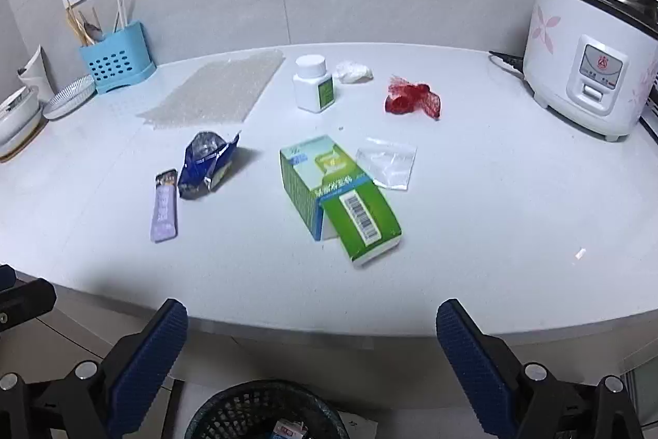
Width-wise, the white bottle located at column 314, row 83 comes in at 0.050 m.
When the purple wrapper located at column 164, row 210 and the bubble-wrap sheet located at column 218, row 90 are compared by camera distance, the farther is the bubble-wrap sheet.
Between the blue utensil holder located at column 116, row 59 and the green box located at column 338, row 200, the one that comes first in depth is the green box.
